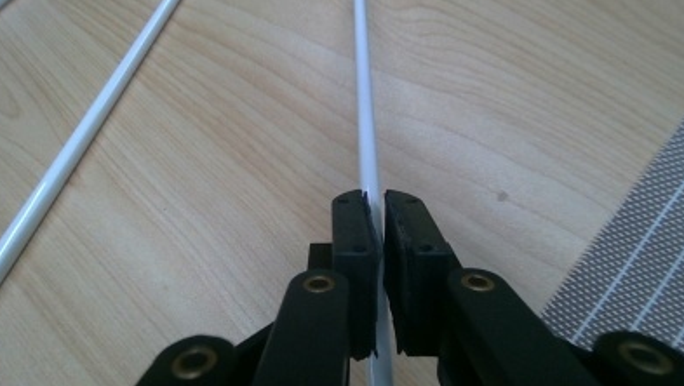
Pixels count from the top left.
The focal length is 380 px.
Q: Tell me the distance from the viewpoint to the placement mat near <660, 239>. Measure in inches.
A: 5.4 in.
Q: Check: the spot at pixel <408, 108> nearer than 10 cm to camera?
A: No.
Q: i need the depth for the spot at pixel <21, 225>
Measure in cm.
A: 15.3 cm.
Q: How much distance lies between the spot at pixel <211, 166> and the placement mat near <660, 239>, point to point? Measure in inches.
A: 6.8 in.
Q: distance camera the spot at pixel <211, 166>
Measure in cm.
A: 15.6 cm.
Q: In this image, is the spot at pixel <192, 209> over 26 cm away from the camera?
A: No.
